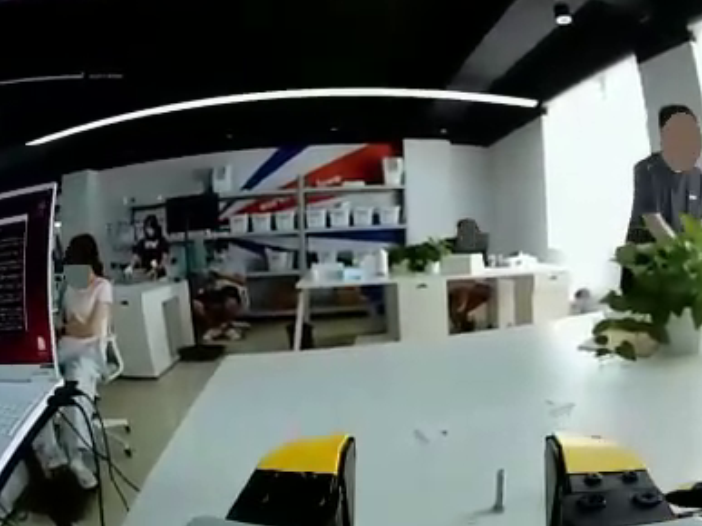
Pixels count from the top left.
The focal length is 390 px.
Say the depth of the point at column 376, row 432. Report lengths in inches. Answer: Roughly 23.1 in.
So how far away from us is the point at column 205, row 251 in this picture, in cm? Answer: Maybe 459.4 cm.
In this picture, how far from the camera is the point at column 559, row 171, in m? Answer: Close to 3.572 m.
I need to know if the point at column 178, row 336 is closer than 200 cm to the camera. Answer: Nope
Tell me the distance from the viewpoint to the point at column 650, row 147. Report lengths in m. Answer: Somewhere near 2.205 m.
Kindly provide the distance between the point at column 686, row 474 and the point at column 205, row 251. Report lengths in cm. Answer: Approximately 488.1 cm.
